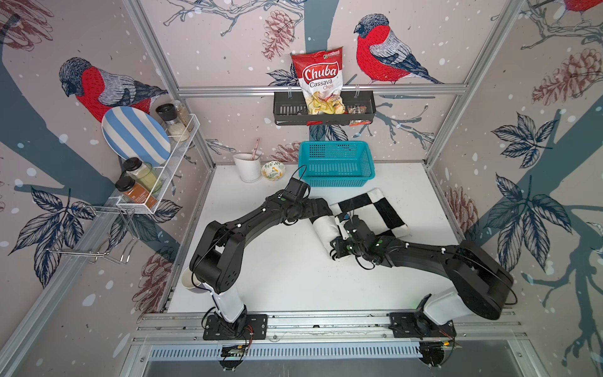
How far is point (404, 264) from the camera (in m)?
0.59
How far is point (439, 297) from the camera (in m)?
0.60
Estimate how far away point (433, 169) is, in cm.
126.9
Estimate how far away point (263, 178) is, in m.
1.15
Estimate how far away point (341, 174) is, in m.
1.19
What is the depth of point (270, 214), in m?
0.60
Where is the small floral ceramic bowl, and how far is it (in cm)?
(273, 171), 119.0 cm
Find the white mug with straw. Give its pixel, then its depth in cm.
(248, 164), 106.2 cm
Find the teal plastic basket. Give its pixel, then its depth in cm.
(331, 164), 123.2 cm
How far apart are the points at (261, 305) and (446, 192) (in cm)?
99.6
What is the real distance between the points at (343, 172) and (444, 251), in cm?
73.5
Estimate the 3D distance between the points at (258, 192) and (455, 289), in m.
0.88
